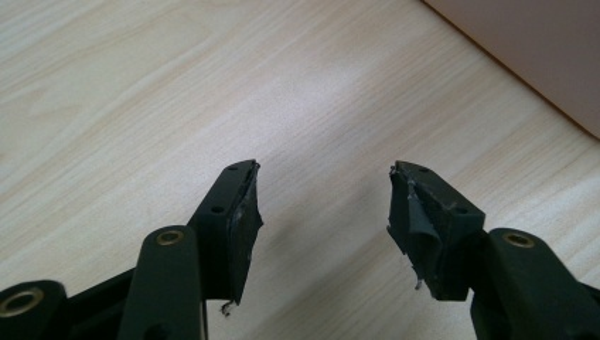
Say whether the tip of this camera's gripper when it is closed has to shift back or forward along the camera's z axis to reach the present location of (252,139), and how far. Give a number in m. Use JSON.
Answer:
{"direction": "forward", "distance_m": 0.026}

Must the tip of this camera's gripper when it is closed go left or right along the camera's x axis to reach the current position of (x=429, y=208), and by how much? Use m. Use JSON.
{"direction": "right", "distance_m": 0.024}

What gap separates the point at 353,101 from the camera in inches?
5.52

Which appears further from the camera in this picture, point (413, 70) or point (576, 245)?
point (413, 70)

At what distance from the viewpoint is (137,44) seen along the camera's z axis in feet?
0.537

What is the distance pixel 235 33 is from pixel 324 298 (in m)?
0.134

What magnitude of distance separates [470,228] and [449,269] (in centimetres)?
1.1

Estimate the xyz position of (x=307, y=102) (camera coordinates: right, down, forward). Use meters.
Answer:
(0.004, -0.031, 0.142)

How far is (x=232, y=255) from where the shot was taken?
7.2cm

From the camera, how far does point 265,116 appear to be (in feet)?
0.468

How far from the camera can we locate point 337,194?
127mm

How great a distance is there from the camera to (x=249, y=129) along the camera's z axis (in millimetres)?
142

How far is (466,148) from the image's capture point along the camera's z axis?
127 mm

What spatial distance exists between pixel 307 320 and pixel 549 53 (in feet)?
0.442

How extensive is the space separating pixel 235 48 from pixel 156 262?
125mm

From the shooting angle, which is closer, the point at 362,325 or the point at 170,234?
the point at 170,234

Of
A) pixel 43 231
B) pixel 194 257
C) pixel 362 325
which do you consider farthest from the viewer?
pixel 43 231

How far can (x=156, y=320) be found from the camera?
0.049 meters

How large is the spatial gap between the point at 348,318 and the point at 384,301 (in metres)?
0.014

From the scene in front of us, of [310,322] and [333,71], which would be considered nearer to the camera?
[310,322]

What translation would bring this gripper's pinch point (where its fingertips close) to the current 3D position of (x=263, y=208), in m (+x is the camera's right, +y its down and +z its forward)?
(-0.025, 0.009, 0.015)

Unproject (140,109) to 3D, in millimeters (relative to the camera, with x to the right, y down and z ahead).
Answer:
(-79, -30, 152)

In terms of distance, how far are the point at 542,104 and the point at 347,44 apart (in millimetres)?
89

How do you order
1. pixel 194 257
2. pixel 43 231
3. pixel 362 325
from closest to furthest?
pixel 194 257 < pixel 362 325 < pixel 43 231

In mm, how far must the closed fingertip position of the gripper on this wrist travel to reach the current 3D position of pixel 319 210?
15

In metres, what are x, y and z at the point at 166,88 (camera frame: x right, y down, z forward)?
(-0.067, -0.041, 0.154)

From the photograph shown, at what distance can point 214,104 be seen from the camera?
0.485 feet
